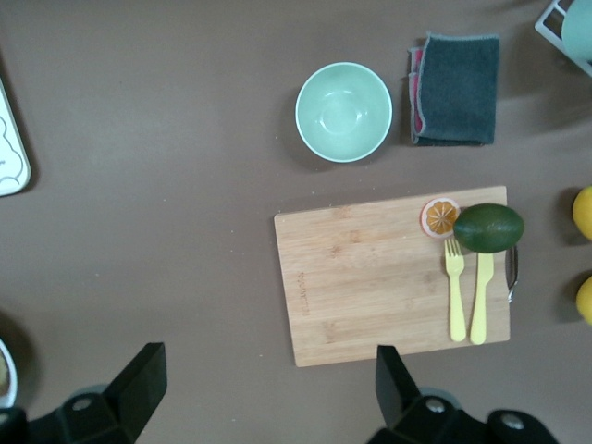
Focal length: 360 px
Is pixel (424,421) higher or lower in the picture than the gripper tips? Lower
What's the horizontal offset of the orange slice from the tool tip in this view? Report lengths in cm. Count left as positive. -21.1
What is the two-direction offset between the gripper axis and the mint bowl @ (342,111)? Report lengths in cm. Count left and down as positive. [-7.4, -17.2]
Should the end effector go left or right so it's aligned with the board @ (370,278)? right
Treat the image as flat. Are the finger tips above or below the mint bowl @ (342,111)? Below
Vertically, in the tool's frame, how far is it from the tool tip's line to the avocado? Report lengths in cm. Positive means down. -2.0
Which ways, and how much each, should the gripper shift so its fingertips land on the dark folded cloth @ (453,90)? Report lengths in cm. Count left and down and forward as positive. [-21.9, -19.9, +32.8]
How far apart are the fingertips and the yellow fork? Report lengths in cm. 42.8
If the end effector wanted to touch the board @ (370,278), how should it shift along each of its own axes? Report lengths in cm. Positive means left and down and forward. [-11.9, +6.1, +34.9]
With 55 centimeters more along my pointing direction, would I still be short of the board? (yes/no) No
